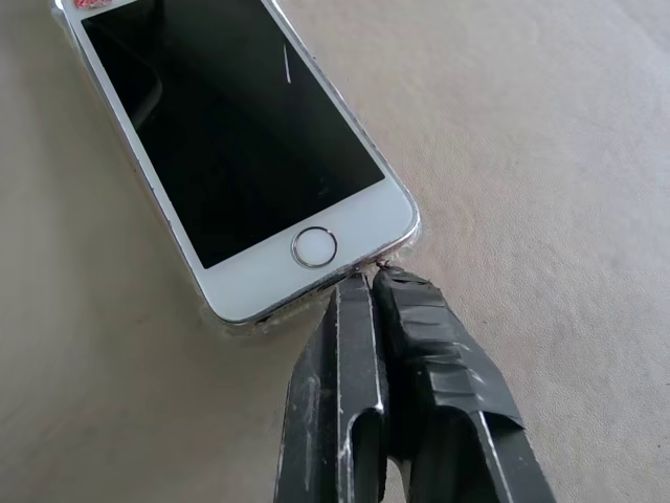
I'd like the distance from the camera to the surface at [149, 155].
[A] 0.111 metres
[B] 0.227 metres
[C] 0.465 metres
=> A
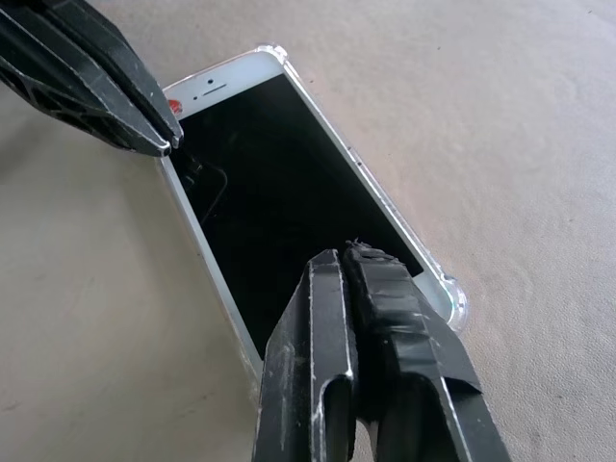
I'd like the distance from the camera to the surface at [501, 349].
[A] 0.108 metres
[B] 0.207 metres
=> A
